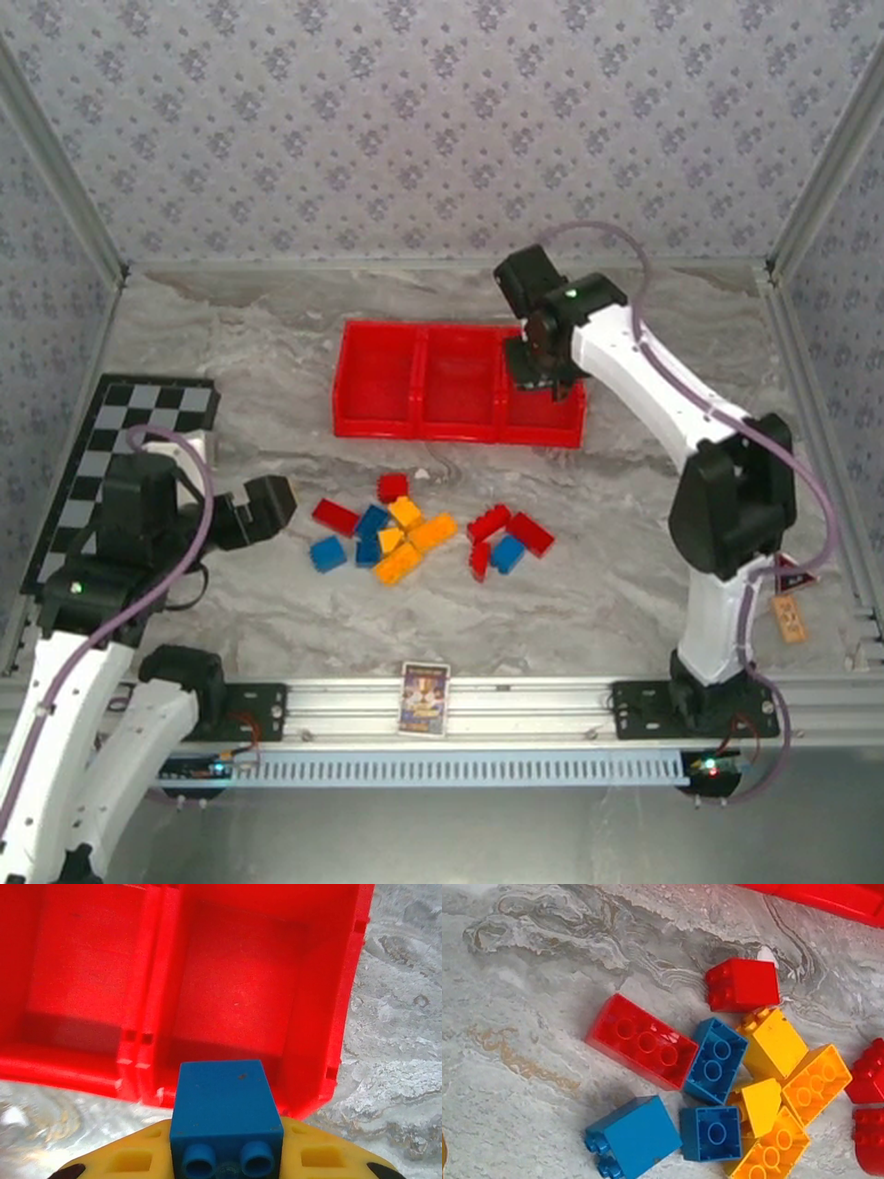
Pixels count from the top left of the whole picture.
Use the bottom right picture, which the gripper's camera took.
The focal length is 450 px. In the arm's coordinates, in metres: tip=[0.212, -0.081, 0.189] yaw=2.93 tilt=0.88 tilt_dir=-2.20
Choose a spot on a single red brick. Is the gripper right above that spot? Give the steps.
Single red brick: pixel (743, 983)
Going straight down, the gripper lands at: (520, 1134)
Gap right in the picture ≈ 0.134 m
Gap up in the picture ≈ 0.098 m
Picture right, in the arm's axes = (cos(yaw), sin(yaw)) = (cos(2.93), sin(2.93)) = (-0.978, 0.210)
Picture up, in the arm's axes = (-sin(yaw), cos(yaw)) = (-0.210, -0.978)
Move = gap right × picture right + gap up × picture up = 0.134 × (-0.978, 0.210) + 0.098 × (-0.210, -0.978) = (-0.152, -0.068) m
Goal = tip + move = (0.212, -0.081) + (-0.152, -0.068) = (0.060, -0.149) m
Distance to move = √((-0.152)² + (-0.068)²) = 0.167 m
Lined up (within 0.02 m)? 0.167 ≥ 0.02, so no
